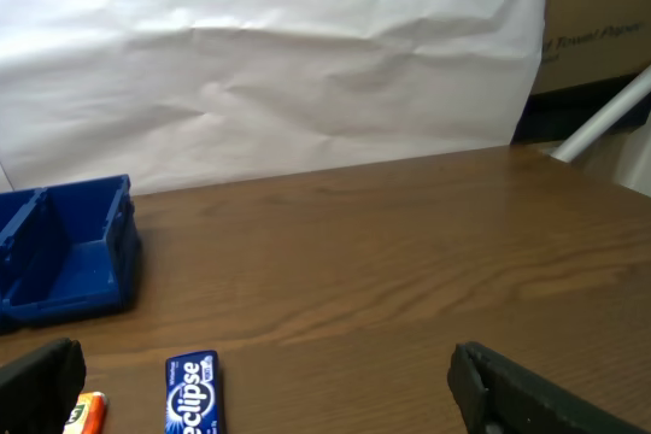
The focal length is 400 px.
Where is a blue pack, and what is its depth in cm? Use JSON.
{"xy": [193, 392], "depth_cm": 26.8}
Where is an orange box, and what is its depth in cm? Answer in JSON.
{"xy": [84, 414], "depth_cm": 26.5}
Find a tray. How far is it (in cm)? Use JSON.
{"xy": [19, 261], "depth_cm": 36.7}
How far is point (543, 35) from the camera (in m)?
0.586
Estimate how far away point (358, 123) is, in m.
0.610
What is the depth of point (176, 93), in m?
0.536
